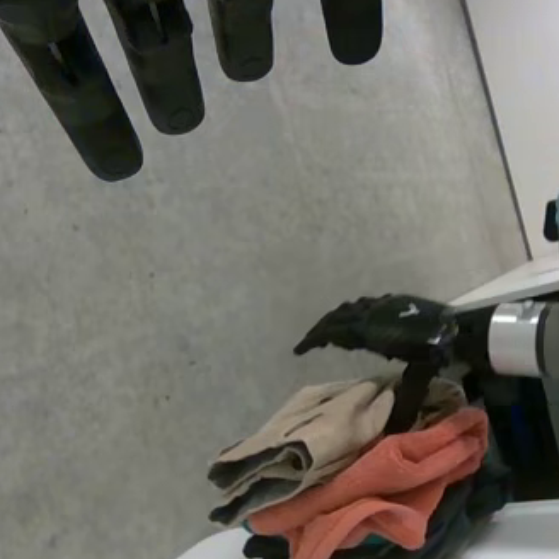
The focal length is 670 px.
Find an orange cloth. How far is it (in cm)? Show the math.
Position in the image: (387, 495)
Opposite edges: (292, 556), (486, 443)
Size in pixels = sqrt((486 - 292)^2 + (556 - 443)^2) = 225 px
Actual size: about 20.9 cm
Distance = focal length * actual size / size in pixels = 670 * 20.9 / 225 = 62.2 cm
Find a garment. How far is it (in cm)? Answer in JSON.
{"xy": [331, 421], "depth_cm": 58.3}
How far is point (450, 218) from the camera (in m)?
2.06
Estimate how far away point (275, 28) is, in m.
1.40
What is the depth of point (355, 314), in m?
0.63
